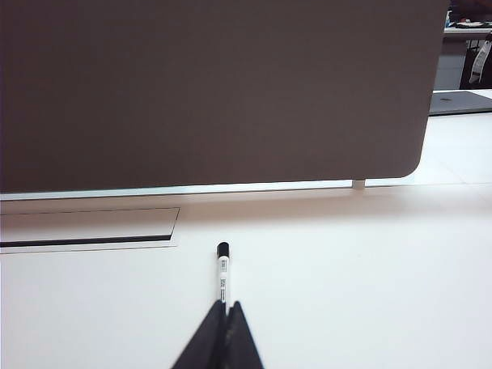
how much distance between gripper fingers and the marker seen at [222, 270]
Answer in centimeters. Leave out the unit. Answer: 36.8
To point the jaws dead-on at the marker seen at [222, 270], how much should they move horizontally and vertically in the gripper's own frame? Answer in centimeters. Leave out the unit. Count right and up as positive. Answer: [-4.6, -25.6]
